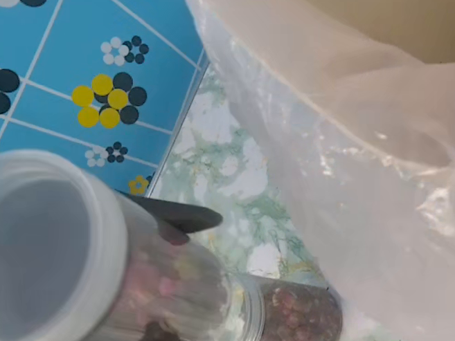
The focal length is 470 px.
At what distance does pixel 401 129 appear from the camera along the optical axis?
112 millimetres

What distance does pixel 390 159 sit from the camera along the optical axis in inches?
4.33

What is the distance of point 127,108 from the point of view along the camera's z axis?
2.393 feet

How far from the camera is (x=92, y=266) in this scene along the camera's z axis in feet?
0.442

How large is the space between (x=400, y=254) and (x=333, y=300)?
307 mm

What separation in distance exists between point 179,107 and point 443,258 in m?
0.678

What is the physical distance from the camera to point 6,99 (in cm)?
65.6

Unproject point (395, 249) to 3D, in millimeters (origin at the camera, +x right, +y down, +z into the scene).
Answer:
(47, 20, 121)

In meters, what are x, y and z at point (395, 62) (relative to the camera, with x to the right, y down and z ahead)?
(0.049, -0.029, 0.130)

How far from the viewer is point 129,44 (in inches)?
27.59

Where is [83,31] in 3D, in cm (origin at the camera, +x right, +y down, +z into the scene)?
(-17.8, -16.6, 66.8)

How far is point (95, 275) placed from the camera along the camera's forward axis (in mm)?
135

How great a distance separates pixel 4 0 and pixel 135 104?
0.193 m

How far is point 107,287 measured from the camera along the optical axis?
13.6 cm

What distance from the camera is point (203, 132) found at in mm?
625
